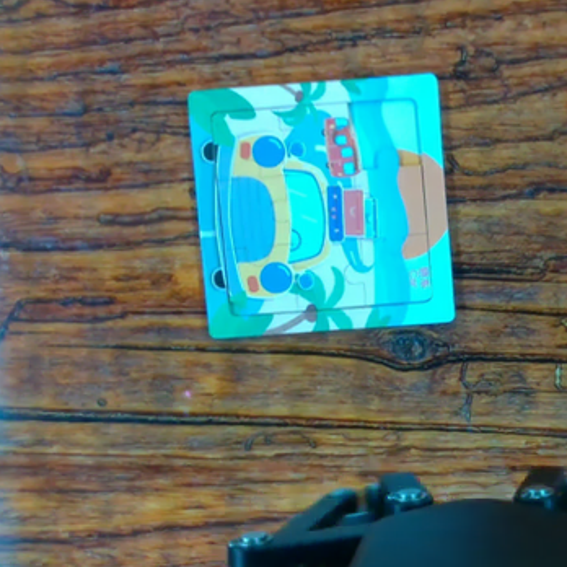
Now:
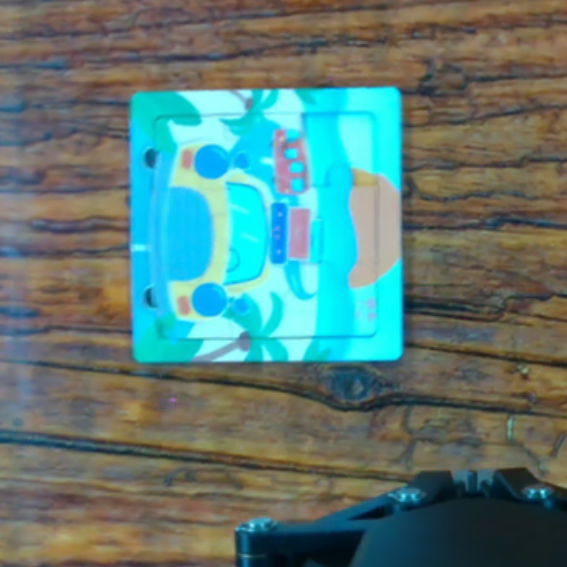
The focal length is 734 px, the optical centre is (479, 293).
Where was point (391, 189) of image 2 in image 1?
[435, 167]
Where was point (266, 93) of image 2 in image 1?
[314, 86]
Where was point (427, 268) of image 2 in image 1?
[472, 237]
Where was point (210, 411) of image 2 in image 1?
[283, 379]
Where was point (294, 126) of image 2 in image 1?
[342, 114]
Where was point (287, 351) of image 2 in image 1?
[351, 319]
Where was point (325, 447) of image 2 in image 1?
[390, 404]
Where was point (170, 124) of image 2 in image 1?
[226, 119]
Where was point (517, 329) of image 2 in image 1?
[559, 287]
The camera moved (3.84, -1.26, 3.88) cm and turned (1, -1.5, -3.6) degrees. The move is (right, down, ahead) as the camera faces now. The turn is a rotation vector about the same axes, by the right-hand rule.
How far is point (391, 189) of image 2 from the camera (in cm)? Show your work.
Same point in image 1: (435, 167)
Lens distortion: small
Corrected for the turn = (435, 167) rotated by (-1, 1.5, 3.6) degrees = (462, 178)
Shift in x = 462 - 391 = 71 px
Pixels from centre = 462 - 479 = -17 px
Depth = (focal length * move right - pixels from centre * move ahead) / shift = (734 * 3.84 - (-17) * 3.88) / 71 = (2818.56 - (-65.96)) / 71 = 2884.52 / 71 = 40.6 cm
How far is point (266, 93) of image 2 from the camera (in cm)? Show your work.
Same point in image 1: (314, 86)
Lens distortion: small
Corrected for the turn = (314, 86) rotated by (-1, 1.5, 3.6) degrees = (348, 92)
Shift in x = 348 - 266 = 82 px
Pixels from centre = 348 - 479 = -131 px
Depth = (focal length * move right - pixels from centre * move ahead) / shift = (734 * 3.84 - (-131) * 3.88) / 82 = (2818.56 - (-508.28)) / 82 = 3326.84 / 82 = 40.6 cm
